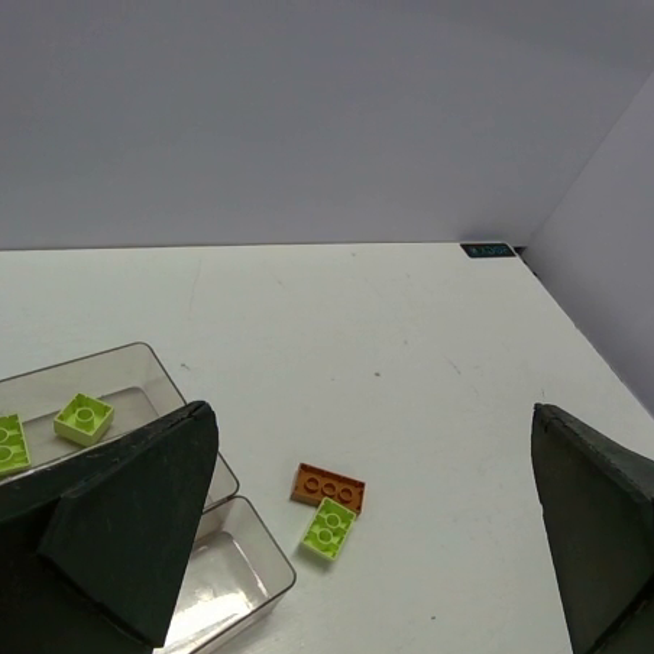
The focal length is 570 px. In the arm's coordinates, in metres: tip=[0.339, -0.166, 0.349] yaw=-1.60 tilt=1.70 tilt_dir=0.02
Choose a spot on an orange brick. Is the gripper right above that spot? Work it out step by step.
Orange brick: at (327, 488)
Where the gripper would land: below the picture
Gap right in the picture ~ 0.078 m
Gap up in the picture ~ 0.193 m
Picture right, in the arm's axes = (cos(yaw), sin(yaw)) = (cos(-1.60), sin(-1.60)) = (-0.029, -1.000)
Picture up, in the arm's axes = (-sin(yaw), cos(yaw)) = (1.000, -0.029)
Move = gap right * picture right + gap up * picture up = 0.078 * (-0.029, -1.000) + 0.193 * (1.000, -0.029) = (0.191, -0.084) m
Goal = tip + move = (0.339, -0.166) + (0.191, -0.084) = (0.530, -0.250) m
Length of the move = sqrt(0.191**2 + (-0.084)**2) = 0.209 m
Lined up (within 0.02 m)? 0.209 >= 0.02, so no
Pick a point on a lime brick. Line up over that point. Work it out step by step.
Lime brick: at (327, 528)
Where the gripper would land: below the picture
Gap right in the picture ~ 0.078 m
Gap up in the picture ~ 0.146 m
Picture right, in the arm's axes = (cos(yaw), sin(yaw)) = (cos(-1.60), sin(-1.60)) = (-0.029, -1.000)
Picture up, in the arm's axes = (-sin(yaw), cos(yaw)) = (1.000, -0.029)
Move = gap right * picture right + gap up * picture up = 0.078 * (-0.029, -1.000) + 0.146 * (1.000, -0.029) = (0.144, -0.082) m
Goal = tip + move = (0.339, -0.166) + (0.144, -0.082) = (0.483, -0.248) m
Length of the move = sqrt(0.144**2 + (-0.082)**2) = 0.166 m
Lined up before moving (within 0.02 m)? 0.166 >= 0.02, so no
